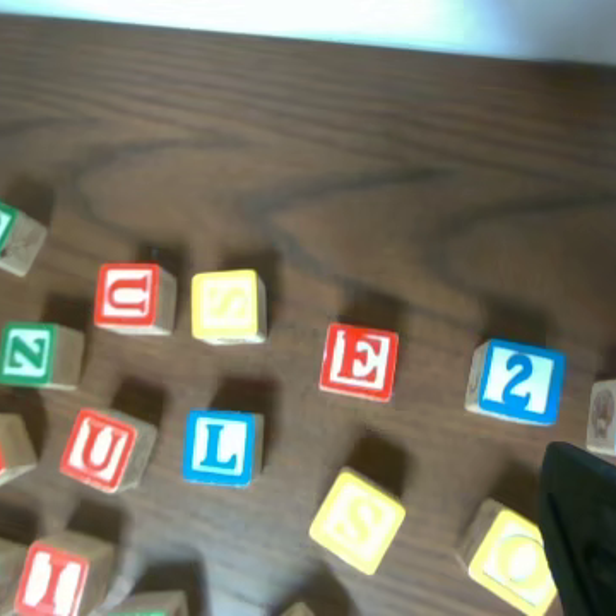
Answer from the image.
From the fingertips, the distance to the yellow-lettered cube at [228, 291] comes to 165 millimeters.
The blue-faced block at [515, 370] lies to the gripper's right.
The green-faced block at [41, 349] sits 198 millimeters from the gripper's fingertips.
Ignoring sideways offset, the blue-faced block at [515, 370] is ahead of the fingertips along the tool axis by 122 millimeters.
